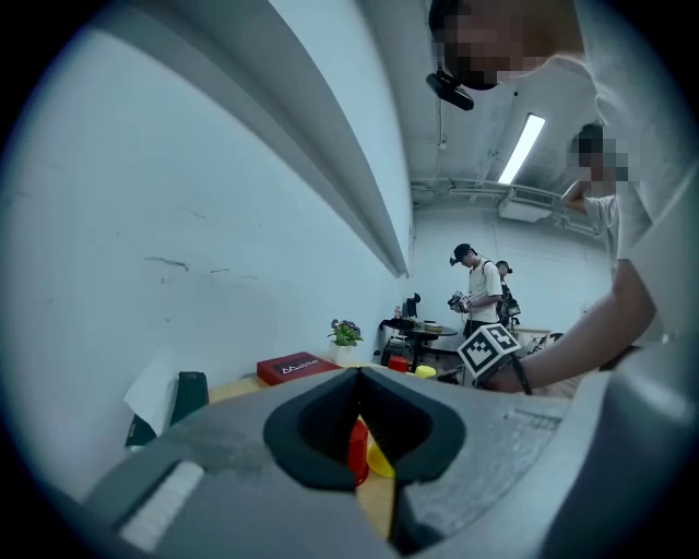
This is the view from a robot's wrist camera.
Query: Please compare the point at <488, 354> and the point at <426, 202> and say which is nearer to the camera. Format: JSON
Result: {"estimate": "point at <488, 354>"}
Query: For my depth test, please say which of the point at <482, 236> and the point at <268, 257> is the farther object. Format: JSON
Result: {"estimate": "point at <482, 236>"}
Query: how far is the point at <426, 202> from the point at <406, 214> in real life
Give it in cm. Format: JSON
Result: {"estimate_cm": 169}
Query: ok so the point at <347, 203> and the point at <406, 214>, which one is further away from the camera in this shot
Format: JSON
Result: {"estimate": "point at <406, 214>"}
Query: How far does the camera sit from the point at <451, 345>, in cm? Format: JSON
Result: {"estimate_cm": 287}
Query: How far off is the point at <268, 257> from the point at <451, 345>, in cm? Format: JSON
Result: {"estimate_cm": 354}
Query: Distance from the point at <347, 203> to the point at <482, 236>, in cm? Format: JSON
Result: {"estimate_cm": 339}
